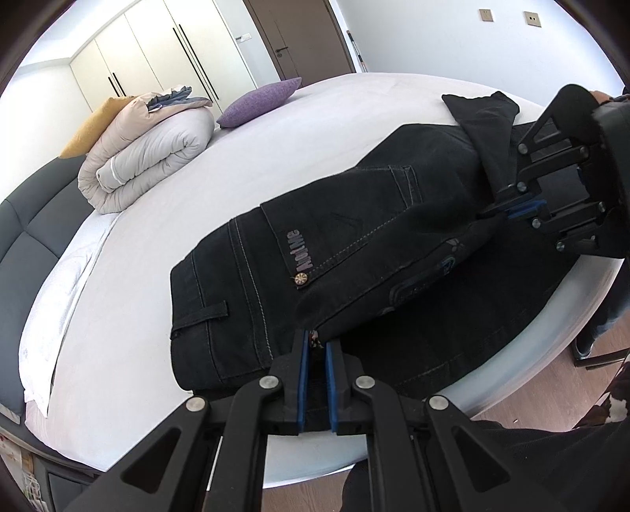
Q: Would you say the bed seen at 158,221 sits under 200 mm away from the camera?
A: No
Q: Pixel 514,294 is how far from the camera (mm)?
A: 121 mm
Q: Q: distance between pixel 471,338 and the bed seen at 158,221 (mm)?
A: 632 mm
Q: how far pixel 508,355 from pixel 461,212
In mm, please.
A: 104 mm
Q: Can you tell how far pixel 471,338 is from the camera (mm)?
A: 121 mm
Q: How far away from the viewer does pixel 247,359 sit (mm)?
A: 146 mm
